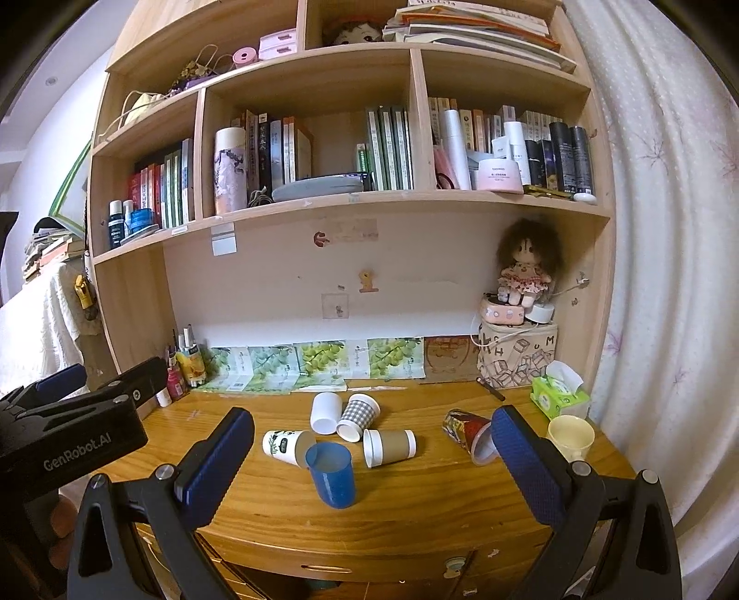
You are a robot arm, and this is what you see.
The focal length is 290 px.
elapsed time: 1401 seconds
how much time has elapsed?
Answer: 1401 seconds
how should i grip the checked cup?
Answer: gently by the sides, without crushing it
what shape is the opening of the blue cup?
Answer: round
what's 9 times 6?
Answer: 54
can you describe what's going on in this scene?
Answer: a black two-sided gripper is reaching toward a wooden desk with several cups on it, some standing and some tipped over. above the desk are shelves full of books, bottles and other odds and ends, and a doll sits on the right. a pale curtain hangs along the right side.
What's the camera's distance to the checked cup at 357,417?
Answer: 53.4 cm
